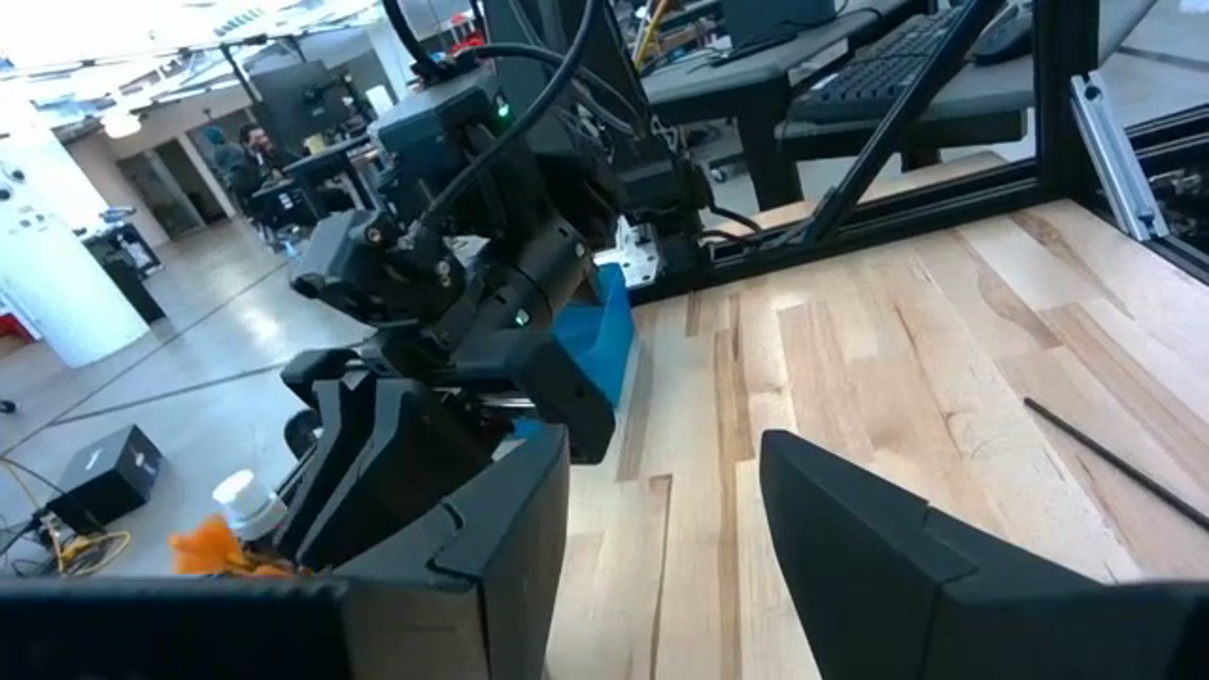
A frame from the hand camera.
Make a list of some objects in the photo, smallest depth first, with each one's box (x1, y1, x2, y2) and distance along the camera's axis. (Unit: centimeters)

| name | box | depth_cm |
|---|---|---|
| thin black rod | [775, 0, 1001, 246] | 51.4 |
| gray desk | [776, 0, 1158, 161] | 68.0 |
| black computer mouse | [971, 4, 1033, 66] | 73.6 |
| black keyboard | [790, 8, 960, 123] | 75.4 |
| gray desk | [642, 0, 926, 210] | 85.9 |
| black box | [47, 425, 162, 533] | 258.4 |
| black office chair | [244, 179, 317, 249] | 416.2 |

